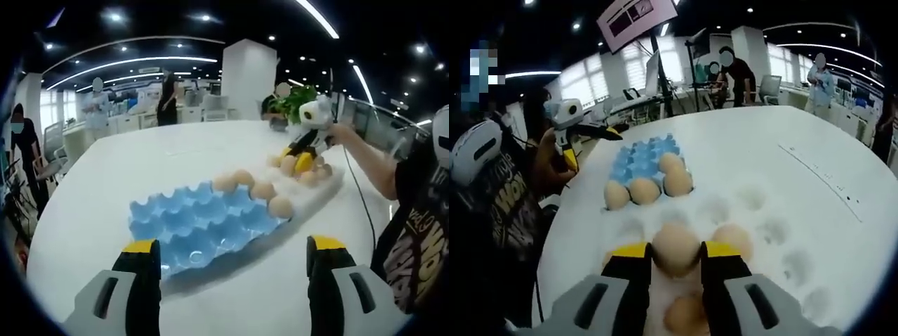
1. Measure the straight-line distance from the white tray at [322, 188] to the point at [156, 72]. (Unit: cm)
about 510.5 centimeters
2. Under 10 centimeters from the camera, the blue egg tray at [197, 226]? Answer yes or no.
no
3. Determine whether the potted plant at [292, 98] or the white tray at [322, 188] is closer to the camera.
the white tray
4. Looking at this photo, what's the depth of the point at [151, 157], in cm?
about 45.7 centimeters
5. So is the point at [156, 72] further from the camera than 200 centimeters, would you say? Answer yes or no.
yes
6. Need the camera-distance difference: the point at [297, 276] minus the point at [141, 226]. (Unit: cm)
about -3.7 centimeters
